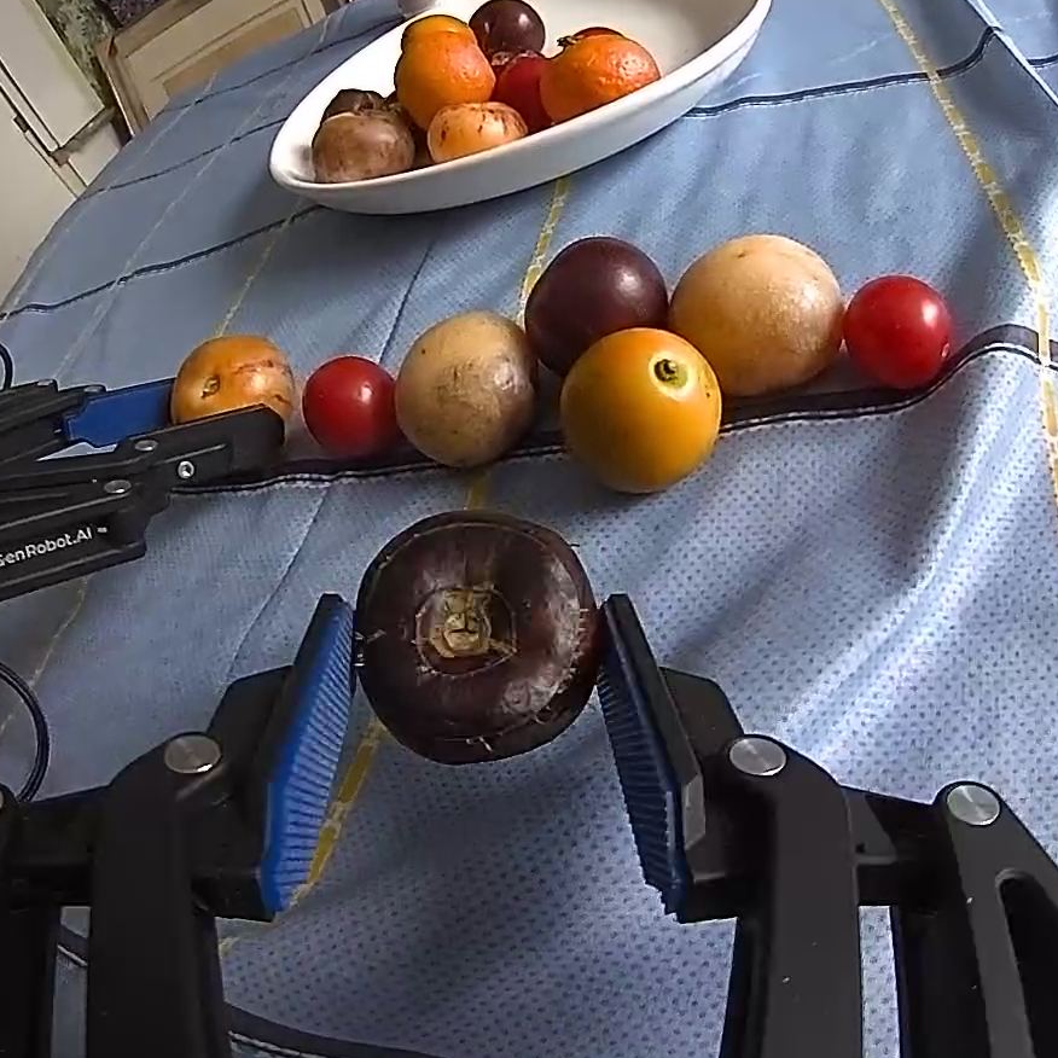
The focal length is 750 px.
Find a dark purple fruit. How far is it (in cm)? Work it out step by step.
Position in the image: (597, 288)
Edges: (526, 328), (656, 267)
Size in the image = √((656 - 526)² + (328 - 267)²) = 144 px
Actual size ≈ 3.8 cm
Depth = focal length × actual size / size in the image = 750 × 3.8 / 144 = 19.8 cm
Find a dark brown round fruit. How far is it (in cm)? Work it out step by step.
Position in the image: (476, 637)
Edges: (465, 511), (489, 759)
Size in the image = √((489 - 465)² + (759 - 511)²) = 249 px
Actual size ≈ 4.1 cm
Depth = focal length × actual size / size in the image = 750 × 4.1 / 249 = 12.3 cm
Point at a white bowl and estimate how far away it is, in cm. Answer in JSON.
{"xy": [691, 4], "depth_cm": 33.0}
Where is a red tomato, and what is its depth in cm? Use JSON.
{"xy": [899, 342], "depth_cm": 15.1}
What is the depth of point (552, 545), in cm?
12.1
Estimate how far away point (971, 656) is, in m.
0.12
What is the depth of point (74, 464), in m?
0.18
